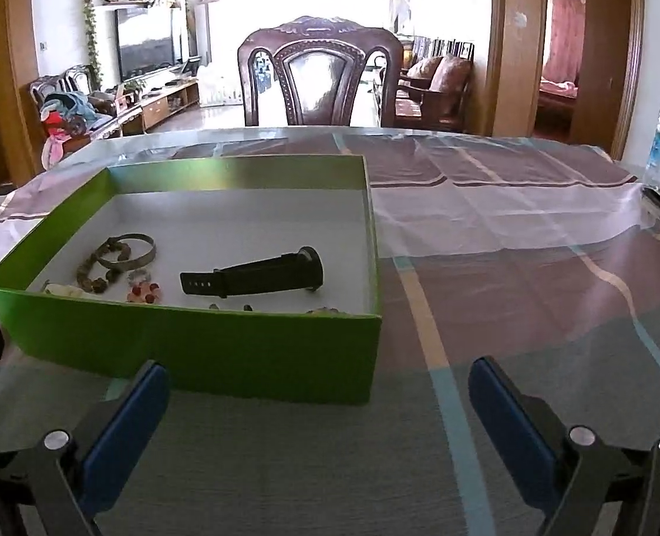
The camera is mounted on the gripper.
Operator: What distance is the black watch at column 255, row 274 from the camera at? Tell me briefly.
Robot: Looks like 260 mm.
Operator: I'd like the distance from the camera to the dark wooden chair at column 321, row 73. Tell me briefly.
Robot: The depth is 868 mm.
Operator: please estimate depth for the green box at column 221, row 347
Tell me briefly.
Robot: Depth: 172 mm.
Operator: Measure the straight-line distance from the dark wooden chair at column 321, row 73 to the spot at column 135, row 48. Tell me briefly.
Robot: Roughly 3981 mm.
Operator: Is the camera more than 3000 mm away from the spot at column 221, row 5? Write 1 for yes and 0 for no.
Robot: 1
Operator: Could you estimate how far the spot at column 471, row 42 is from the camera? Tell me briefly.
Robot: About 2011 mm.
